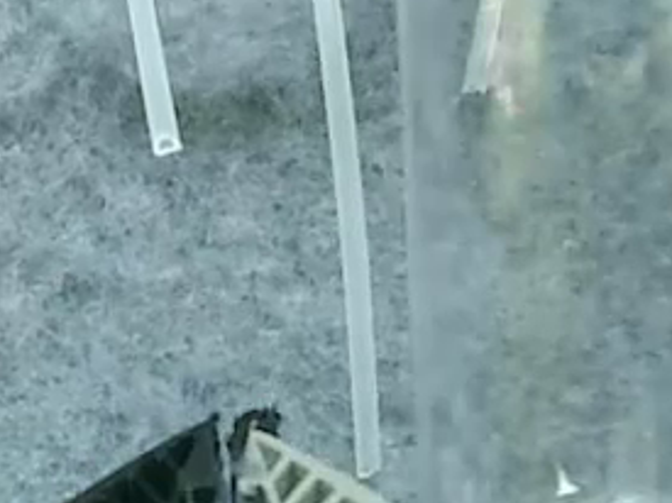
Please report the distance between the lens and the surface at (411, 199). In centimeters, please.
13 centimeters
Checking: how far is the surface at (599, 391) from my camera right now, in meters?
0.13 meters
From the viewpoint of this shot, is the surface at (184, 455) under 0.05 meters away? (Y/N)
N
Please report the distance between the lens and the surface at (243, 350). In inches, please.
5 inches
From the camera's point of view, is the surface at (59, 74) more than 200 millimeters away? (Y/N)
N
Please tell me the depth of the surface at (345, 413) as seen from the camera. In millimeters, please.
132 millimeters
